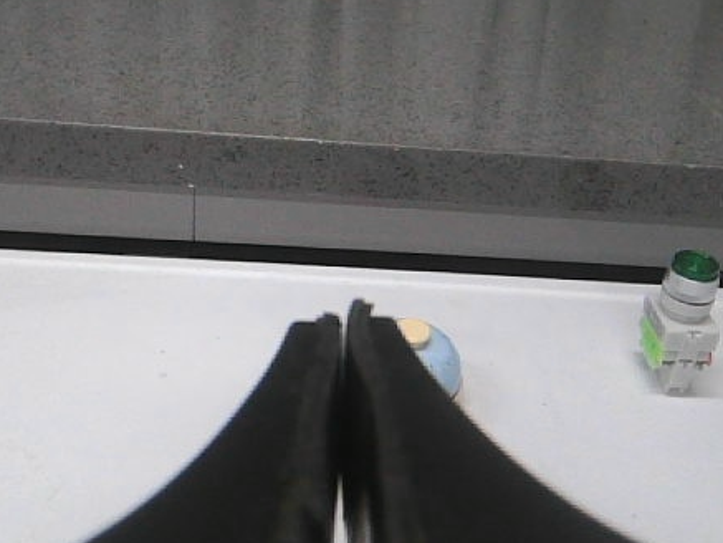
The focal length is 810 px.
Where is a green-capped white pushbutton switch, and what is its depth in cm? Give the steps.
Pixel: (682, 317)
Edges: (641, 322), (715, 322)
Apparent span = 715 - 641 = 74 px
Physical span ≈ 4.0 cm
Distance = focal length * physical span / apparent span = 810 * 4.0 / 74 = 43.8 cm
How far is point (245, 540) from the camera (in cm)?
6.5
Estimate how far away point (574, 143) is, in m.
0.54
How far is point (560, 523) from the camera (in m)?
0.07
